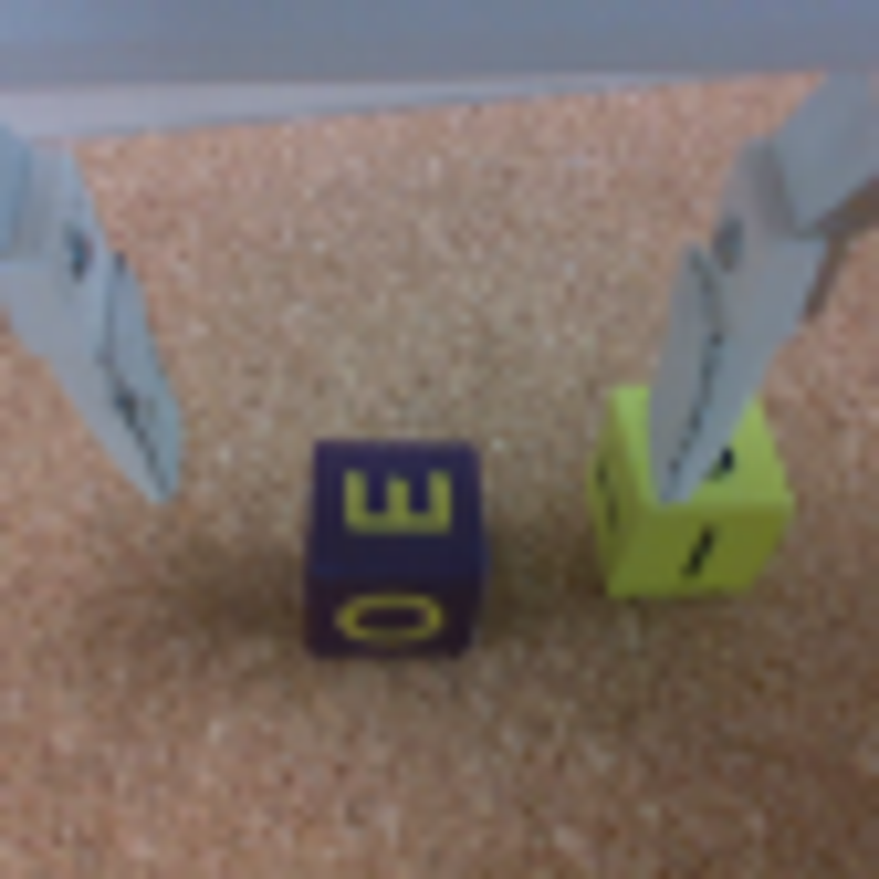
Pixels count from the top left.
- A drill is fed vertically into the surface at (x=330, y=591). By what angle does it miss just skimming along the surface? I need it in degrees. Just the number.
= 1
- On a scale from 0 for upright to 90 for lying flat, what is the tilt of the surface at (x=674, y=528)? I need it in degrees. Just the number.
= 1
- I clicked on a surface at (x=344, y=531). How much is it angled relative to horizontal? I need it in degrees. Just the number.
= 4
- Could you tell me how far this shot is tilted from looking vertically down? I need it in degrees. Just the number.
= 40
